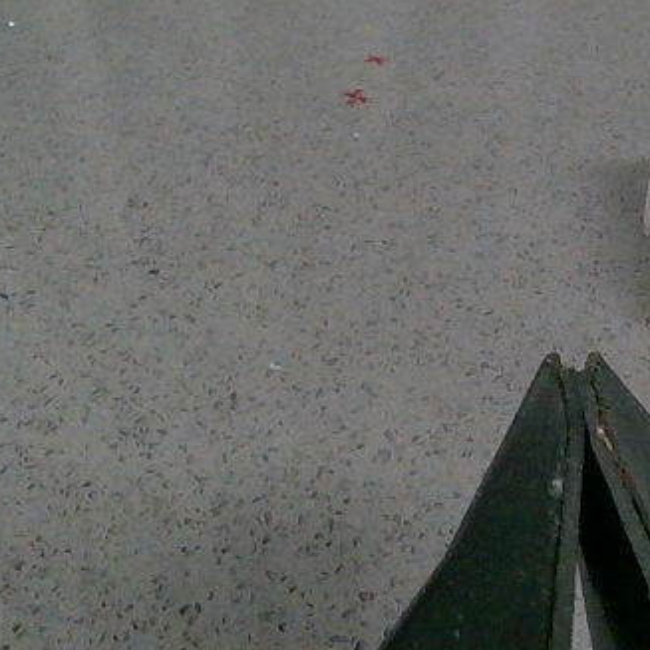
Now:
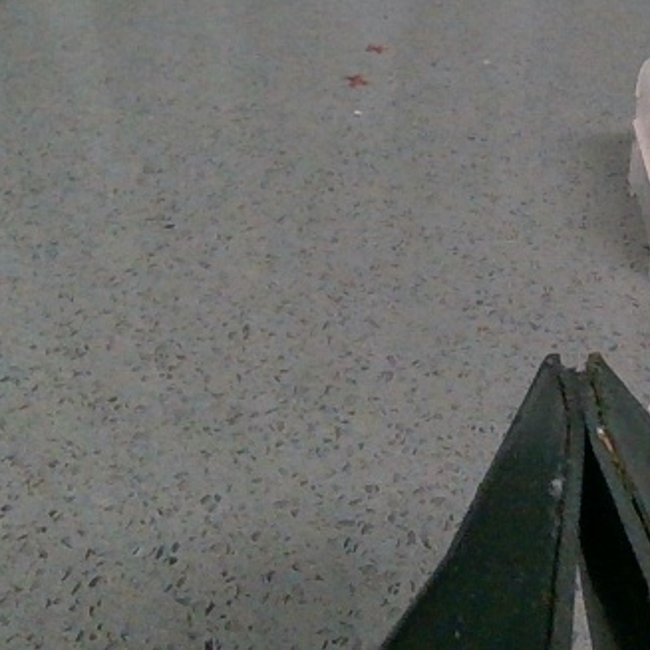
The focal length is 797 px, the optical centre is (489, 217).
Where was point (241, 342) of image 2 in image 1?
[227, 414]
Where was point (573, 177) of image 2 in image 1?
[584, 214]
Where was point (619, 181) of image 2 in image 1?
[633, 219]
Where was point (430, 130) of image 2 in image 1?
[433, 156]
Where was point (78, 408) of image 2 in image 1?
[48, 496]
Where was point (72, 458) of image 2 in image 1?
[40, 558]
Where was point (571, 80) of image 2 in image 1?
[582, 97]
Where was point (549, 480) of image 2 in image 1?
on the gripper
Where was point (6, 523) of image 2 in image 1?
out of view
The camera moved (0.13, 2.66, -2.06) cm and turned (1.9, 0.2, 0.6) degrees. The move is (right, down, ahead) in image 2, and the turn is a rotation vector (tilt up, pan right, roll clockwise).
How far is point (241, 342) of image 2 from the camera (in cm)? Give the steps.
Match in image 1: (227, 414)
Lens distortion: small
Corrected for the turn = (227, 414) rotated by (-1.9, -0.2, -0.6) degrees = (224, 445)
Shift in y = 445 - 342 = 103 px
Pixels from centre = 445 - 217 = 228 px
Depth = (focal length * move down - pixels from centre * move ahead) / shift = (797 * 2.66 - 228 * (-2.06)) / 103 = (2120.02 - (-469.68)) / 103 = 2589.7 / 103 = 25.1 cm
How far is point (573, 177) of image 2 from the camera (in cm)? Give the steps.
Match in image 1: (584, 214)
Lens distortion: small
Corrected for the turn = (584, 214) rotated by (-1.9, -0.2, -0.6) degrees = (581, 239)
Shift in y = 239 - 177 = 62 px
Pixels from centre = 239 - 217 = 22 px
Depth = (focal length * move down - pixels from centre * move ahead) / shift = (797 * 2.66 - 22 * (-2.06)) / 62 = (2120.02 - (-45.32)) / 62 = 2165.34 / 62 = 34.9 cm
